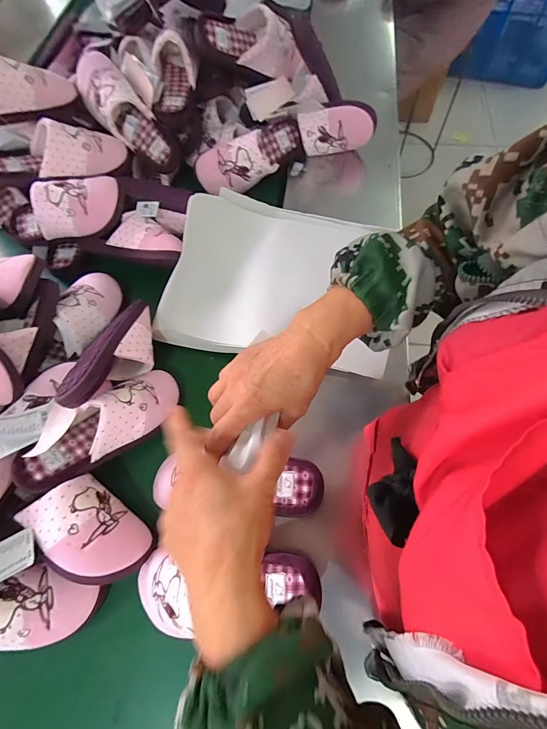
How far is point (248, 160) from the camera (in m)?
0.669
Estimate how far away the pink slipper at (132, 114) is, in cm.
66.2
